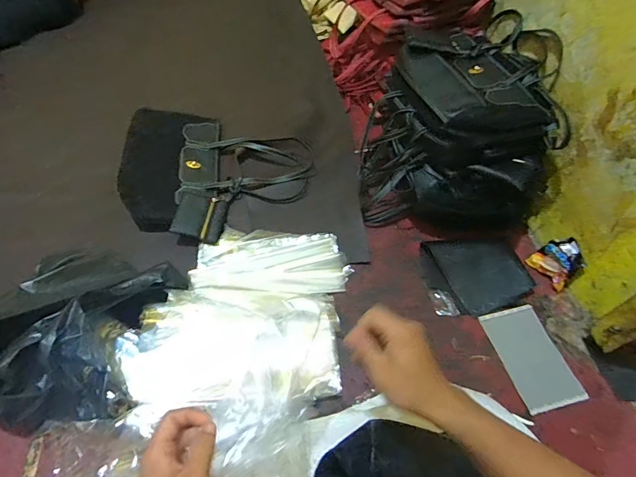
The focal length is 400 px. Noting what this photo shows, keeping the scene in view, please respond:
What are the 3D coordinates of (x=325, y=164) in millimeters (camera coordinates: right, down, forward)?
(20, -208, 1113)

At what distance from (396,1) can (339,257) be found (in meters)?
0.762

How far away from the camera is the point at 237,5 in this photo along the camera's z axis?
1.711 m

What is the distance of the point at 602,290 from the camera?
2.794 ft

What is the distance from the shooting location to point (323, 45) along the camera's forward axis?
1387mm

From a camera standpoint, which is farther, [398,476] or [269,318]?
[269,318]

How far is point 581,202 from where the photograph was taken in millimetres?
895

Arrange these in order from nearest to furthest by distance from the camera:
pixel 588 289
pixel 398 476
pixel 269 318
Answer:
pixel 398 476 → pixel 269 318 → pixel 588 289

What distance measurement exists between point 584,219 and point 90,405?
3.402 feet

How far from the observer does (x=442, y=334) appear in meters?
0.852

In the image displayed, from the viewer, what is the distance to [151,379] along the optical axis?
71.8cm

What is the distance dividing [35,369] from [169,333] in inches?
8.24

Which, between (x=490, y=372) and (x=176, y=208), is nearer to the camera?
(x=490, y=372)

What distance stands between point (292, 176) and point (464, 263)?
0.486m

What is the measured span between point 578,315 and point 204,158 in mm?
1002

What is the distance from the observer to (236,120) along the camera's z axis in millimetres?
1447

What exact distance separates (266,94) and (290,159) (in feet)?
1.557

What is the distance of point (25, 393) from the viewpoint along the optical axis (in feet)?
1.979

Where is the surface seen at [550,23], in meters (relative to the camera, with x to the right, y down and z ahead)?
(0.538, -0.497, 0.924)

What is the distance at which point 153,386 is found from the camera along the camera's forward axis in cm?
71.4

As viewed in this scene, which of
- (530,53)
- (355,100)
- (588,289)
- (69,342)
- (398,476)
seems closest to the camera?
(398,476)

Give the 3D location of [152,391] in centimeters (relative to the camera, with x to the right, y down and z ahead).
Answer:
(-29.6, 27.3, 71.2)

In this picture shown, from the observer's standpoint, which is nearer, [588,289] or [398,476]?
[398,476]
